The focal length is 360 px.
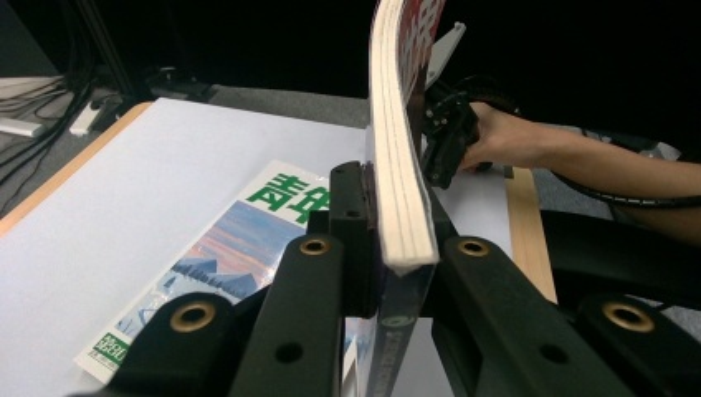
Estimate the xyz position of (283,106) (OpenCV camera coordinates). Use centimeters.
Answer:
(-32.1, -44.3, 173.4)

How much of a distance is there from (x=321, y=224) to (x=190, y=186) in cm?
36.5

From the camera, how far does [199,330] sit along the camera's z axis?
0.187 ft

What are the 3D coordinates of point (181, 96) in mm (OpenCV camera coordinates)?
(-818, -492, 1729)

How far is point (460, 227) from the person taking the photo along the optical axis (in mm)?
387

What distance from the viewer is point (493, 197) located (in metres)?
0.421

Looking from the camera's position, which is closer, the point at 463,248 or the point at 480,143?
the point at 463,248

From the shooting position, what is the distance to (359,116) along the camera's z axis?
168.8 centimetres

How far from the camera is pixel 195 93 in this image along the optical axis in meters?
1.773

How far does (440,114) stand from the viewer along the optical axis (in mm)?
352

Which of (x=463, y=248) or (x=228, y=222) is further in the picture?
(x=228, y=222)

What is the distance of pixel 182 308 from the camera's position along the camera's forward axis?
0.061 m

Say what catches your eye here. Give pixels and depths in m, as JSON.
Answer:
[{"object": "flat magazine", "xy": [240, 248], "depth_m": 0.336}, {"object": "pages", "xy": [397, 184], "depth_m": 0.072}]

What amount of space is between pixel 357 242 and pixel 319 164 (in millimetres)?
369

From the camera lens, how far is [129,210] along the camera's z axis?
386 millimetres

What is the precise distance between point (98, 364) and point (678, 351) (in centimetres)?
33.0

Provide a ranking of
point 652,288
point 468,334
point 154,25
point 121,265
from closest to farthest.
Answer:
point 468,334, point 121,265, point 652,288, point 154,25

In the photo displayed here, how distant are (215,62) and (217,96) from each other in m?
0.358
